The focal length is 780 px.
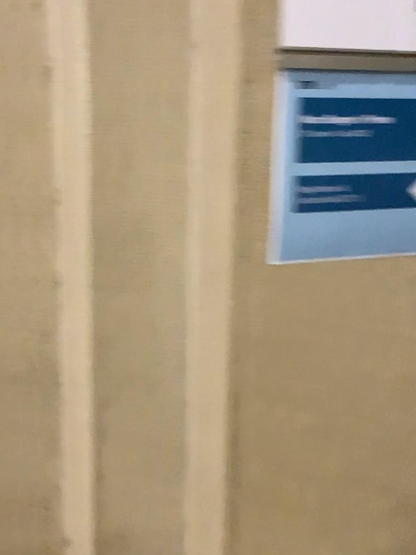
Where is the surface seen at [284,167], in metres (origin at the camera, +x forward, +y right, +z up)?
(1.16, 0.11, 0.16)

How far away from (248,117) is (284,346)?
0.36m

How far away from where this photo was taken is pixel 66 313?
54.9 inches

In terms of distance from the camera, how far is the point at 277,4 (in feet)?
3.61

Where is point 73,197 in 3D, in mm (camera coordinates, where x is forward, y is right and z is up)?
(1311, -227, 136)

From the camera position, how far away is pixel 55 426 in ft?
4.82

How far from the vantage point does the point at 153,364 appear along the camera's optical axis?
51.8 inches

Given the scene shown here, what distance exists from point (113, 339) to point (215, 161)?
0.34 metres

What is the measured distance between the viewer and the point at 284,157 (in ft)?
3.80

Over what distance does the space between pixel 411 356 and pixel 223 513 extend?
413mm

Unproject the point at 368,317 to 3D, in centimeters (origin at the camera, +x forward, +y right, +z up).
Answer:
(128, 26, -7)

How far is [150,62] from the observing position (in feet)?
3.99

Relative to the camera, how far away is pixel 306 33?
44.4 inches

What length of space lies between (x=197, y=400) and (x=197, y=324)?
0.45 ft

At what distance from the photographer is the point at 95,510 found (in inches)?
53.2

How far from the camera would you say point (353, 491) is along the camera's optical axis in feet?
4.40

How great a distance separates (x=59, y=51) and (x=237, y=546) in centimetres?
86
